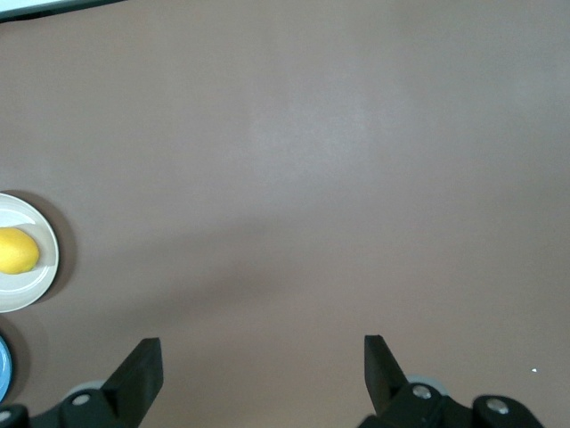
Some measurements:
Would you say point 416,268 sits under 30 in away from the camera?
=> Yep
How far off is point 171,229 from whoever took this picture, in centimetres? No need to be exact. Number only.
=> 59
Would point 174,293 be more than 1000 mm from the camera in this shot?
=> Nope
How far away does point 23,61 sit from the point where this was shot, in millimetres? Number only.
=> 551
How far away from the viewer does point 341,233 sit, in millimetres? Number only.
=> 606
